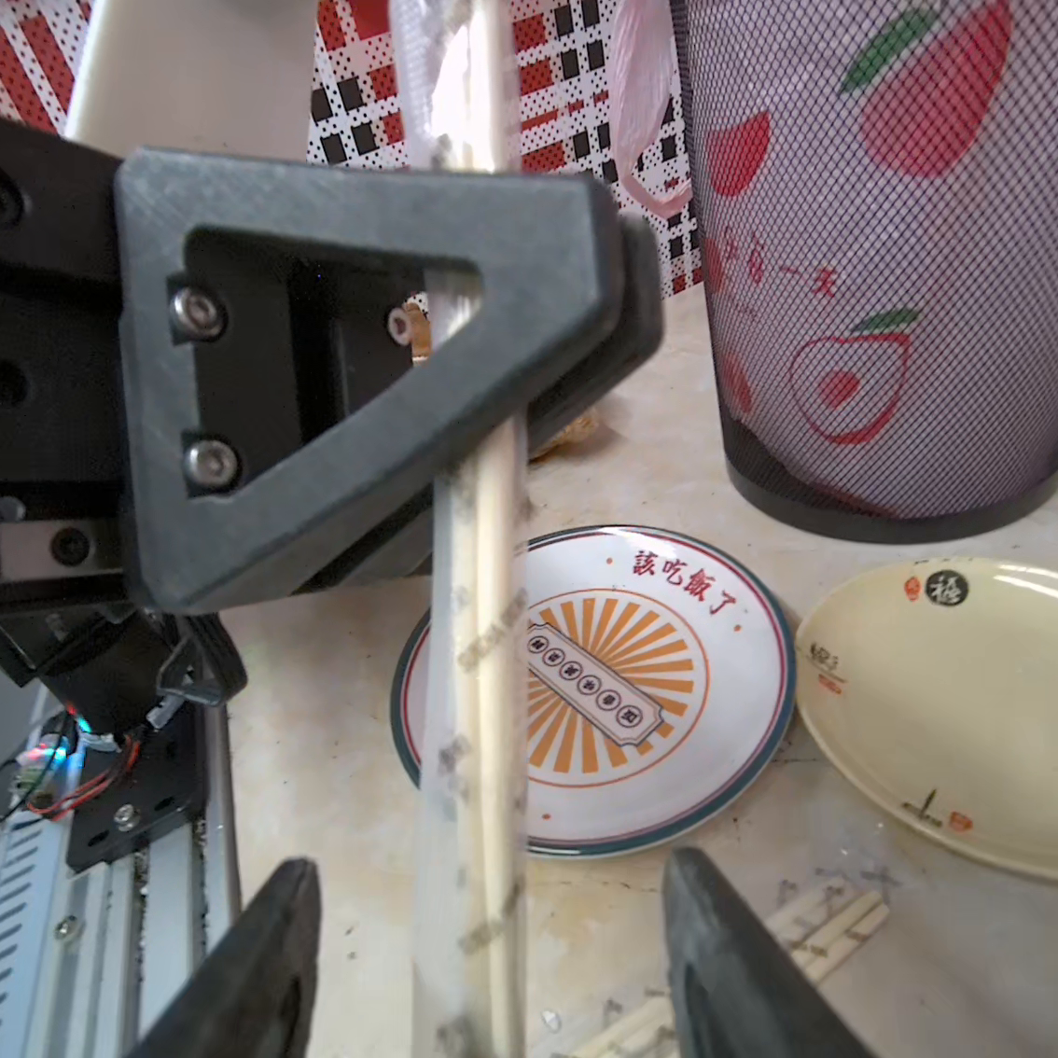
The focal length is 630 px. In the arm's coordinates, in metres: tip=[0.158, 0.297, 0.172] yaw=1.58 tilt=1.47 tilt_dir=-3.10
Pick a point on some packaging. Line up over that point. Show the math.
Packaging: pixel (439, 774)
Spot straight below the gripper: (487, 908)
Gap right in the image ≈ -0.001 m
Gap up in the image ≈ 0.004 m
Image right, in the arm's axes = (cos(yaw), sin(yaw)) = (cos(1.58), sin(1.58)) = (-0.009, 1.000)
Image up, in the arm's axes = (-sin(yaw), cos(yaw)) = (-1.000, -0.009)
Move = gap right × image right + gap up × image up = -0.001 × (-0.009, 1.000) + 0.004 × (-1.000, -0.009) = (-0.004, -0.001) m
Goal = tip + move = (0.158, 0.297) + (-0.004, -0.001) = (0.154, 0.296) m
Length of the move = √((-0.004)² + (-0.001)²) = 0.004 m
Lined up already (within 0.02 m)? 0.004 < 0.02, so yes
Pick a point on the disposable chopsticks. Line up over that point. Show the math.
Disposable chopsticks: pixel (487, 679)
Spot straight below the gripper: (487, 908)
Gap right in the image ≈ 0.009 m
Gap up in the image ≈ 0.009 m
Image right, in the arm's axes = (cos(yaw), sin(yaw)) = (cos(1.58), sin(1.58)) = (-0.009, 1.000)
Image up, in the arm's axes = (-sin(yaw), cos(yaw)) = (-1.000, -0.009)
Move = gap right × image right + gap up × image up = 0.009 × (-0.009, 1.000) + 0.009 × (-1.000, -0.009) = (-0.009, 0.009) m
Goal = tip + move = (0.158, 0.297) + (-0.009, 0.009) = (0.149, 0.306) m
Length of the move = √((-0.009)² + 0.009²) = 0.013 m
Lined up already (within 0.02 m)? 0.013 < 0.02, so yes
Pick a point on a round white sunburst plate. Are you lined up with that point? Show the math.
Round white sunburst plate: pixel (610, 687)
Spot straight below the gripper: (487, 908)
Gap right in the image ≈ 0.028 m
Gap up in the image ≈ 0.185 m
Image right, in the arm's axes = (cos(yaw), sin(yaw)) = (cos(1.58), sin(1.58)) = (-0.009, 1.000)
Image up, in the arm's axes = (-sin(yaw), cos(yaw)) = (-1.000, -0.009)
Move = gap right × image right + gap up × image up = 0.028 × (-0.009, 1.000) + 0.185 × (-1.000, -0.009) = (-0.185, 0.026) m
Goal = tip + move = (0.158, 0.297) + (-0.185, 0.026) = (-0.027, 0.323) m
Length of the move = √((-0.185)² + 0.026²) = 0.187 m
Lined up (within 0.02 m)? 0.187 ≥ 0.02, so no
